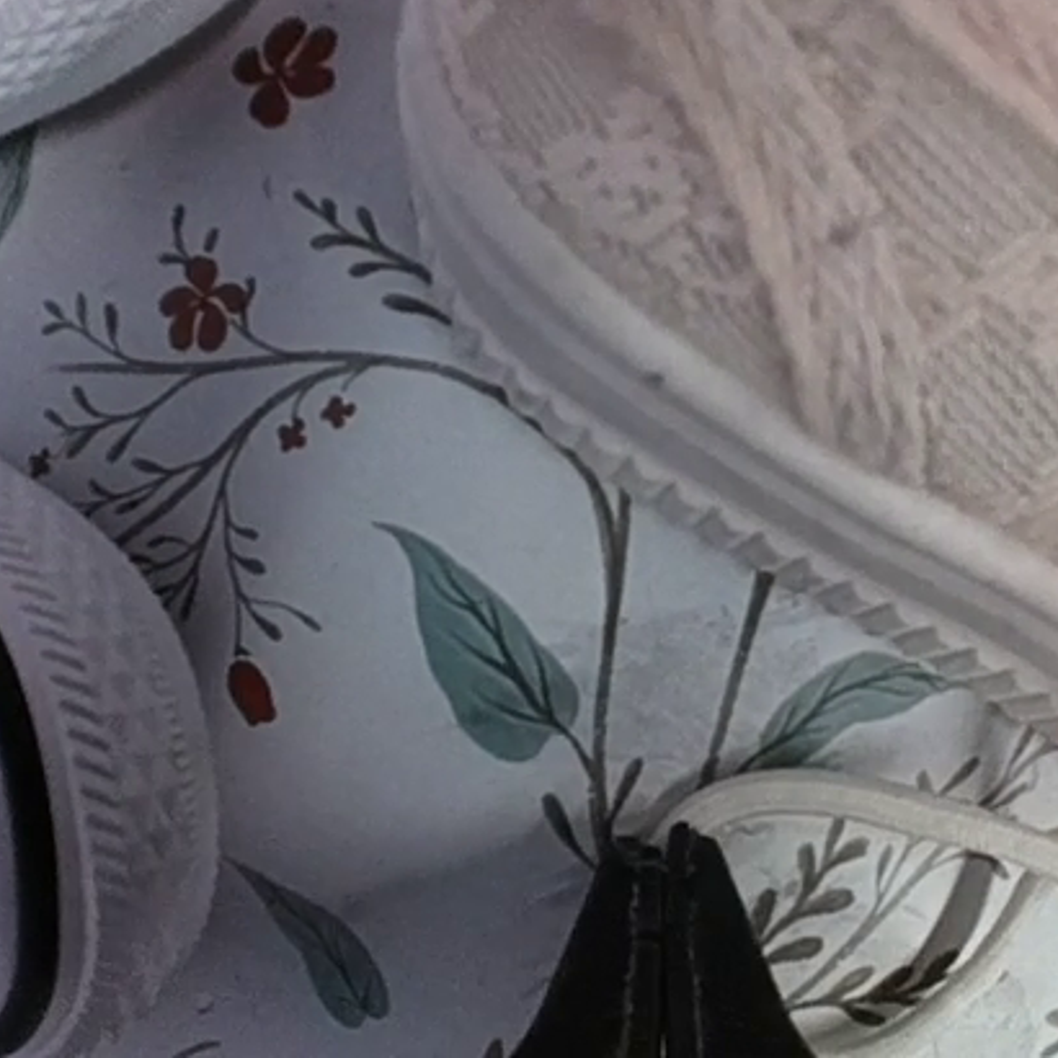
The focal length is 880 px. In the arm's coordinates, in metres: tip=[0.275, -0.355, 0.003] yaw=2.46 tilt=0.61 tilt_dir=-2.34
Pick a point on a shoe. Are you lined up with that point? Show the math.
Shoe: at (29, 780)
Spot straight below the gripper: (662, 866)
Error right in the image: about -0.055 m
Error up in the image: about 0.016 m
Image right, in the arm's axes = (cos(yaw), sin(yaw)) = (cos(2.46), sin(2.46)) = (-0.777, 0.630)
Image up, in the arm's axes = (-sin(yaw), cos(yaw)) = (-0.630, -0.777)
Move = error right * image right + error up * image up = -0.055 * (-0.777, 0.630) + 0.016 * (-0.630, -0.777) = (0.033, -0.047) m
Target = tip + move = (0.275, -0.355) + (0.033, -0.047) = (0.308, -0.402) m
Distance to move = sqrt(0.033^2 + (-0.047)^2) = 0.057 m
Lined up (within 0.02 m)? 0.057 >= 0.02, so no
